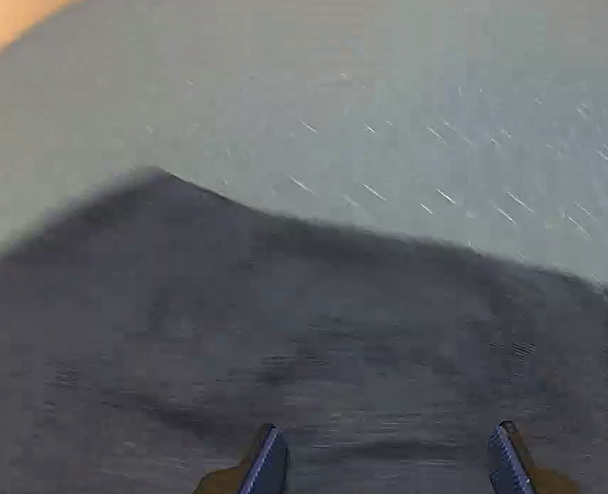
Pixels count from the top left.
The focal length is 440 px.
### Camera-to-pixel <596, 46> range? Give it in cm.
~38.8 cm

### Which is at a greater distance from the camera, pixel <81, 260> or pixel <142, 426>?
pixel <81, 260>

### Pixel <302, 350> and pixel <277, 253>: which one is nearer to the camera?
pixel <302, 350>

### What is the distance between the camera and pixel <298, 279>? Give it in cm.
~14.6 cm

